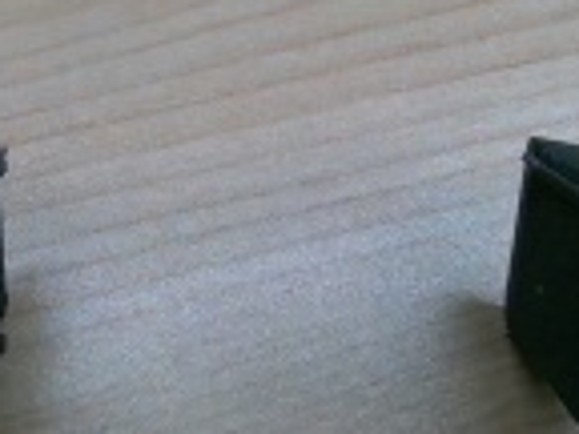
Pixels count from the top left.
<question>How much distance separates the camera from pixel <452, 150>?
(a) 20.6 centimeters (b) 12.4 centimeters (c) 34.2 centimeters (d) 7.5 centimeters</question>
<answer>(b) 12.4 centimeters</answer>
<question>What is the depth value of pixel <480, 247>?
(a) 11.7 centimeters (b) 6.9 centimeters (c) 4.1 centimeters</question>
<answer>(a) 11.7 centimeters</answer>
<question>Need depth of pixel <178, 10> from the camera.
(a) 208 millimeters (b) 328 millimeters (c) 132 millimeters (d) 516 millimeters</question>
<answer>(c) 132 millimeters</answer>
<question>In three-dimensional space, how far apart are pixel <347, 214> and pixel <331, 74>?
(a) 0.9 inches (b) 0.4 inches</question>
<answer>(a) 0.9 inches</answer>
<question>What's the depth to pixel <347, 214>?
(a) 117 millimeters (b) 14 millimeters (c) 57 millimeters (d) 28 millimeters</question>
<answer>(a) 117 millimeters</answer>
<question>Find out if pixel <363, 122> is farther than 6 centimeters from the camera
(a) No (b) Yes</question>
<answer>(b) Yes</answer>
